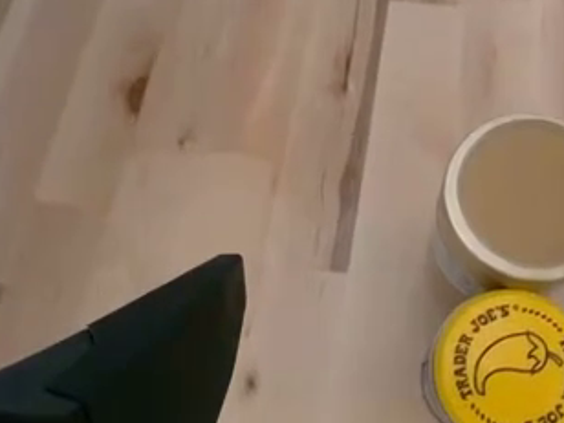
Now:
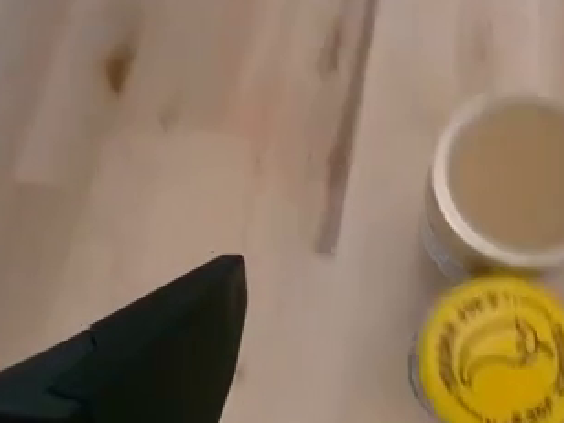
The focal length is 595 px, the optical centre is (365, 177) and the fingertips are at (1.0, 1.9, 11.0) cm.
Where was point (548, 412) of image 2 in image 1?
[559, 419]
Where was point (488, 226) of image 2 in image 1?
[498, 242]
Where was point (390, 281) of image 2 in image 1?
[401, 295]
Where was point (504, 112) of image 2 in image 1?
[512, 134]
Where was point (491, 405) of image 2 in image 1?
[504, 412]
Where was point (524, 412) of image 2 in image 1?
[536, 419]
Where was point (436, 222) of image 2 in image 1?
[449, 239]
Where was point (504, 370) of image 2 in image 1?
[516, 379]
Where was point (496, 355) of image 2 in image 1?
[508, 365]
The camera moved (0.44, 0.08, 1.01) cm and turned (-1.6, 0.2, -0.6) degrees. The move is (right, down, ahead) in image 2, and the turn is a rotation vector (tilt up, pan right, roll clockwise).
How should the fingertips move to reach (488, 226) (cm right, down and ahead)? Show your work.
In image 1: (498, 242)
Lens distortion: small
Without the rotation = (498, 242) rotated by (1.6, -0.2, 0.6) degrees = (495, 227)
Shift in x = 495 - 488 = 7 px, too small to triangulate
Estimated depth ≈ 18.2 cm
Right of the camera = (x - centre x) · depth / focal length = (488 - 365) · 18.2 / 595 = 3.8 cm
Down from the camera = (y - centre y) · depth / focal length = (226 - 177) · 18.2 / 595 = 1.5 cm
Offset = (right, down, depth) - fingertips = (3.8, 1.5, 18.2) - (1.0, 1.9, 11.0) = (2.8, -0.4, 7.2) cm
Between the fingers? no
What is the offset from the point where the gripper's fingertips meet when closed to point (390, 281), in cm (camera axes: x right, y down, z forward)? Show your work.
In image 1: (401, 295)
Lens distortion: small
Without the rotation = (401, 295) rotated by (1.6, -0.2, 0.6) degrees = (398, 278)
Shift in x = 398 - 390 = 8 px, too small to triangulate
Estimated depth ≈ 28.8 cm
Right of the camera = (x - centre x) · depth / focal length = (390 - 365) · 28.8 / 595 = 1.2 cm
Down from the camera = (y - centre y) · depth / focal length = (281 - 177) · 28.8 / 595 = 5.0 cm
Offset = (right, down, depth) - fingertips = (1.2, 5.0, 28.8) - (1.0, 1.9, 11.0) = (0.2, 3.1, 17.8) cm
Between the fingers? no
